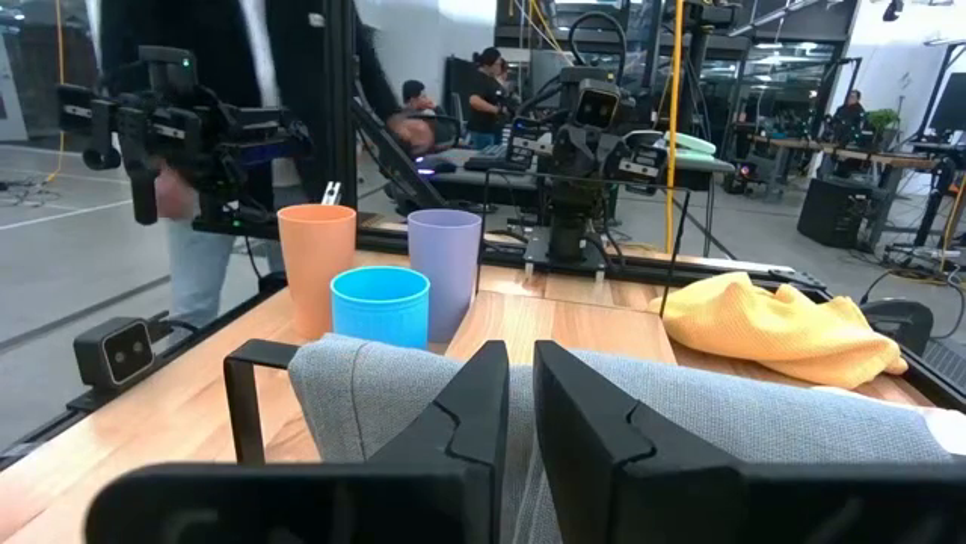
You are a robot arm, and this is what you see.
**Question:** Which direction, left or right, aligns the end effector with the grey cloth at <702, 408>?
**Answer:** It's right for the grey cloth at <702, 408>.

